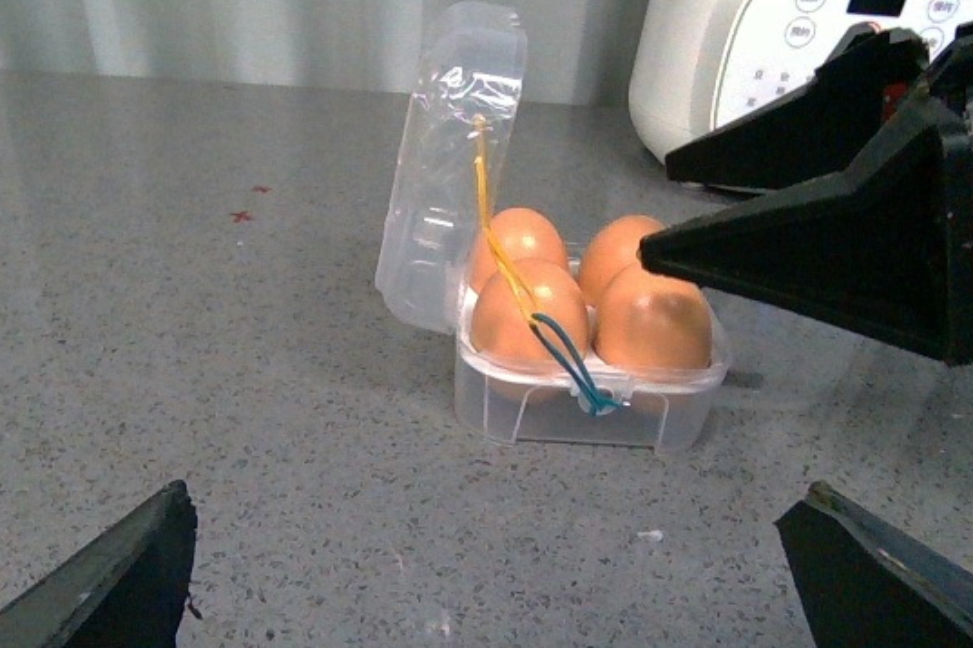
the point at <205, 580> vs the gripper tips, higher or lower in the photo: lower
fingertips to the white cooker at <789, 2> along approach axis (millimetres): 390
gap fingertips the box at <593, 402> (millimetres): 153
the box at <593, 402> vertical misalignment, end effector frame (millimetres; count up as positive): -67
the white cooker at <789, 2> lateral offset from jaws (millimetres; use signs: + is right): +206
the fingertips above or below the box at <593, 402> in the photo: below
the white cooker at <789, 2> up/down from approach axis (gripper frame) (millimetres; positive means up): +39
